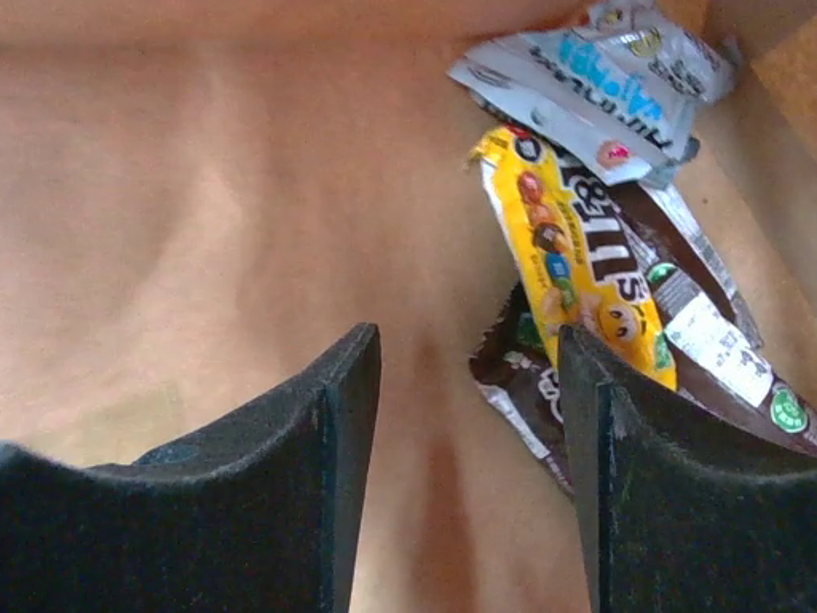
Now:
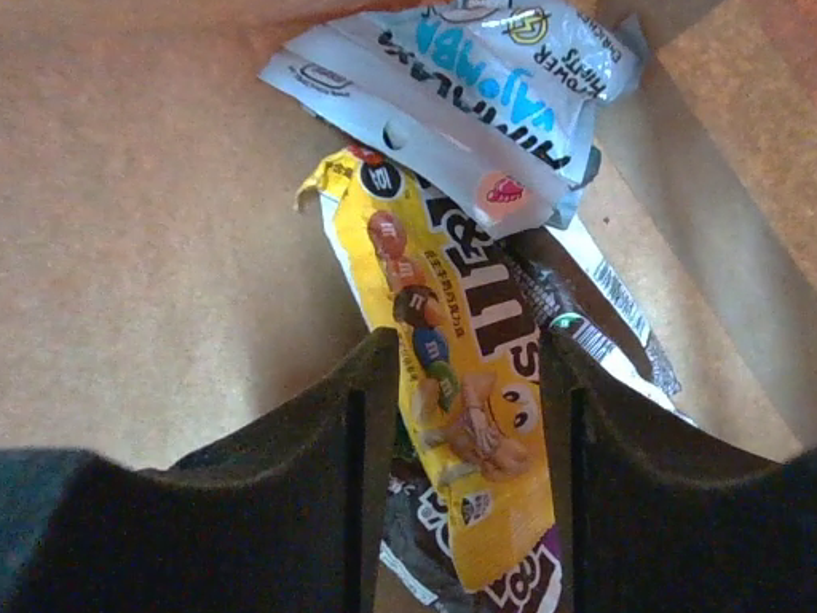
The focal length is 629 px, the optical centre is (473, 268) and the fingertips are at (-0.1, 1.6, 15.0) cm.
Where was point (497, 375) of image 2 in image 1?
[605, 297]
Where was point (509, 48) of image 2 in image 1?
[629, 59]
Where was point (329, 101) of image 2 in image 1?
[495, 91]
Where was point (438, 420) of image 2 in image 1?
[560, 318]
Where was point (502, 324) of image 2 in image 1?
[612, 261]
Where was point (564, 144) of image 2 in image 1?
[667, 131]
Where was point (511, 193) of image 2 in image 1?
[623, 155]
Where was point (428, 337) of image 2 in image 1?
[556, 259]
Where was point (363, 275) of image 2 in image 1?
[511, 215]
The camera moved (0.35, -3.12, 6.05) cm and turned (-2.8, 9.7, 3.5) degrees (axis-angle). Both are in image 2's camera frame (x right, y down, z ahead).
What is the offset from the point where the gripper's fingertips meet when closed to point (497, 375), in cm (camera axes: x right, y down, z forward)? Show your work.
Same point in image 1: (605, 297)
Lens distortion: small
Without the rotation = (605, 297) rotated by (2.8, -9.7, -3.5) degrees = (497, 261)
Parallax in y = 261 - 375 = -114 px
Pixels from centre = 261 - 268 = -7 px
Depth = (focal length * move down - pixels from centre * move ahead) / parallax = (629 * (-3.12) - (-7) * 6.05) / (-114) = (-1962.48 - (-42.35)) / (-114) = -1920.13 / (-114) = 16.8 cm
Right of the camera = (x - centre x) * depth / focal length = (497 - 473) * 16.8 / 629 = 0.6 cm
Down from the camera = (y - centre y) * depth / focal length = (375 - 268) * 16.8 / 629 = 2.9 cm
From the fingertips = (right, down, depth) - fingertips = (0.6, 2.9, 16.8) - (-0.1, 1.6, 15.0) = (0.7, 1.3, 1.8) cm
If I closed now, would that point be between the fingertips? no
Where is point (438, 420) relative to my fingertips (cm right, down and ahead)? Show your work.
Same point in image 1: (560, 318)
Lens distortion: small
Without the rotation = (560, 318) rotated by (2.8, -9.7, -3.5) degrees = (455, 285)
Parallax in y = 285 - 420 = -135 px
Pixels from centre = 285 - 268 = 17 px
Depth = (focal length * move down - pixels from centre * move ahead) / parallax = (629 * (-3.12) - 17 * 6.05) / (-135) = (-1962.48 - 102.85) / (-135) = -2065.33 / (-135) = 15.3 cm
Right of the camera = (x - centre x) * depth / focal length = (438 - 473) * 15.3 / 629 = -0.9 cm
Down from the camera = (y - centre y) * depth / focal length = (420 - 268) * 15.3 / 629 = 3.7 cm
From the fingertips = (right, down, depth) - fingertips = (-0.9, 3.7, 15.3) - (-0.1, 1.6, 15.0) = (-0.8, 2.1, 0.3) cm
If I closed now, would that point be between the fingertips? maybe
